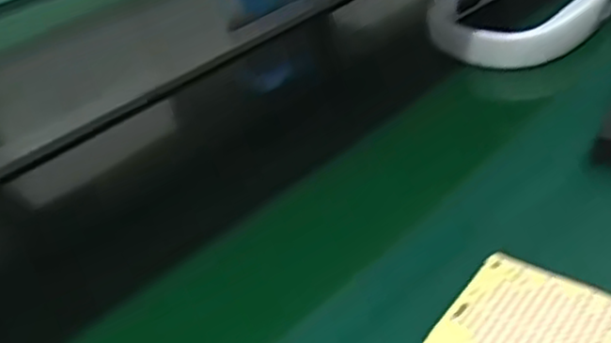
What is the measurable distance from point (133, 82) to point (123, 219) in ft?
1.202

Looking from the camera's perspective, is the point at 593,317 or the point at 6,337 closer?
the point at 593,317

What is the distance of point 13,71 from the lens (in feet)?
5.550

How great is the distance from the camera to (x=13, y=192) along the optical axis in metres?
1.879

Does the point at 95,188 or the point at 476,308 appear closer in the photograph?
the point at 476,308

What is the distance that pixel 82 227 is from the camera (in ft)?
6.327

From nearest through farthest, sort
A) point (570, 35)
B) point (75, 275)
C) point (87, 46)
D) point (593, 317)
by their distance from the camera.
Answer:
point (593, 317)
point (570, 35)
point (87, 46)
point (75, 275)

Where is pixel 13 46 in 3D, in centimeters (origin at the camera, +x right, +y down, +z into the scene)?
(-62.7, -27.1, 167.7)

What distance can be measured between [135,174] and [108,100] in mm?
214

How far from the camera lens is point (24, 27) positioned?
1.665 meters

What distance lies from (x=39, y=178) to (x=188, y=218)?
369 millimetres

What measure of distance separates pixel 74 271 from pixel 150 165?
33.1cm

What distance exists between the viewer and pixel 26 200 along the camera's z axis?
6.186 feet

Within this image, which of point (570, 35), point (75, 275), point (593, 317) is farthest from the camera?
point (75, 275)

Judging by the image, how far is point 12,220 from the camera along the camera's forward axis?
6.108 feet

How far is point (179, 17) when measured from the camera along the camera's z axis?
1.806 metres

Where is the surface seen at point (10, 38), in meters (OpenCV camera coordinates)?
(-0.628, -0.285, 1.664)

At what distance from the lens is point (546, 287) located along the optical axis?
516mm

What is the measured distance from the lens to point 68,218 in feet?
6.310

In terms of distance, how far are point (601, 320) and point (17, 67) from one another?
1.506 m

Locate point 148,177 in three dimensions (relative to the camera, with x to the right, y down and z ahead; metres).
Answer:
(-0.400, 0.016, 1.936)

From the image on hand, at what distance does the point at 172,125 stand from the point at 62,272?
1.523 ft

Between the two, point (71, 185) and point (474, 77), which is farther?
point (71, 185)
